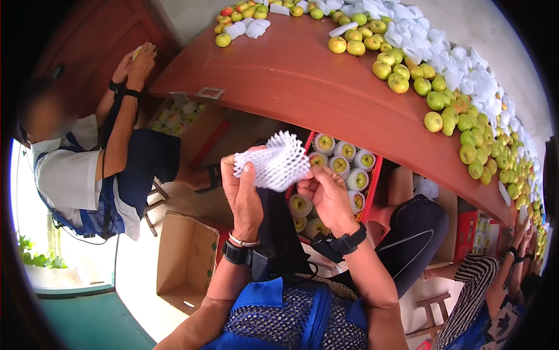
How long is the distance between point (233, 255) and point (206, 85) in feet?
1.764

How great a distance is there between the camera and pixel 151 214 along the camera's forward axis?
833mm

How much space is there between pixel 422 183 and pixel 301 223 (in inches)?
23.39

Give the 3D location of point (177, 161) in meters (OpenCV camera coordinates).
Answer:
(-0.369, -0.068, 0.534)

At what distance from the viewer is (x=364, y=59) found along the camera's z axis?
0.473 meters

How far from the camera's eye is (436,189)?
0.599 m

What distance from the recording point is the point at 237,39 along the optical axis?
0.555m

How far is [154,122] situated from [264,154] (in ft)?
2.464

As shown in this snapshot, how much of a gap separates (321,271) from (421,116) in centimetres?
72.3

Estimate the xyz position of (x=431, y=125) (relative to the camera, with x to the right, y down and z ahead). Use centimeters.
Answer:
(41.9, -15.7, 36.4)

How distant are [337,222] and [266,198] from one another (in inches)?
7.11

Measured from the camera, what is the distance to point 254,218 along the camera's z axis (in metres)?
0.261

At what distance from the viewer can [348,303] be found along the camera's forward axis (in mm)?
234

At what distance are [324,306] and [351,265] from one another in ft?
0.323

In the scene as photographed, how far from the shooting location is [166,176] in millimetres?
526

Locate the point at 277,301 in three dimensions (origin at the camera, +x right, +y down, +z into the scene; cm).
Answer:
(-1.1, 18.1, 22.8)

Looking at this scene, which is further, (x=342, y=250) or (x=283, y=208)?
(x=283, y=208)

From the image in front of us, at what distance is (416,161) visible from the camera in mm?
377

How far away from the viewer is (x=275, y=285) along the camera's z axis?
26.4cm
